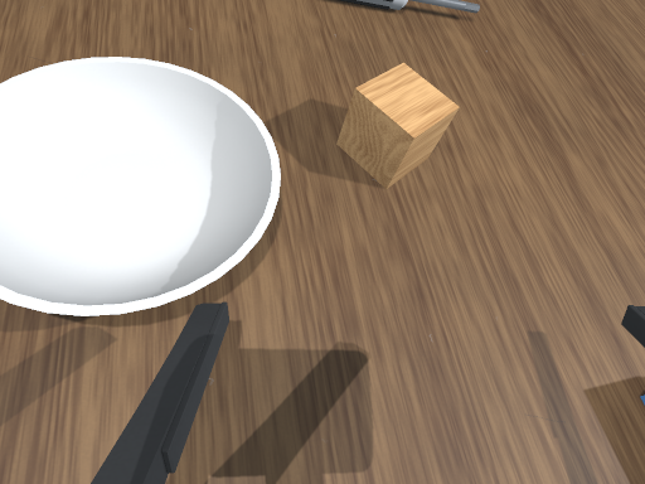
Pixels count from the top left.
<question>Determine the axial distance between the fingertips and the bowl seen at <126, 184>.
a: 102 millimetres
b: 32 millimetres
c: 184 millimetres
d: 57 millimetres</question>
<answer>d</answer>
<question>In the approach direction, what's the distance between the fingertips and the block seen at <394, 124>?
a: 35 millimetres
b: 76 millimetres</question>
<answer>b</answer>
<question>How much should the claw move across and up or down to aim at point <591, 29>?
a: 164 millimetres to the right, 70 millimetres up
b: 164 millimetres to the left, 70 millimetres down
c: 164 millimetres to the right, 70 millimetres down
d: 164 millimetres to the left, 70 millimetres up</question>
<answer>a</answer>
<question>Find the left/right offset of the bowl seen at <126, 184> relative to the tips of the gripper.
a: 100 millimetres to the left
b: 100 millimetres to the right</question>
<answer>a</answer>
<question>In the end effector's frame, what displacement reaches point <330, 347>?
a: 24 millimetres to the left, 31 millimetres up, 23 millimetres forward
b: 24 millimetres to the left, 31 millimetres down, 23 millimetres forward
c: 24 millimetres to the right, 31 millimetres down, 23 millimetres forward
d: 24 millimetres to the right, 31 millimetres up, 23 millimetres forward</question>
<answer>b</answer>
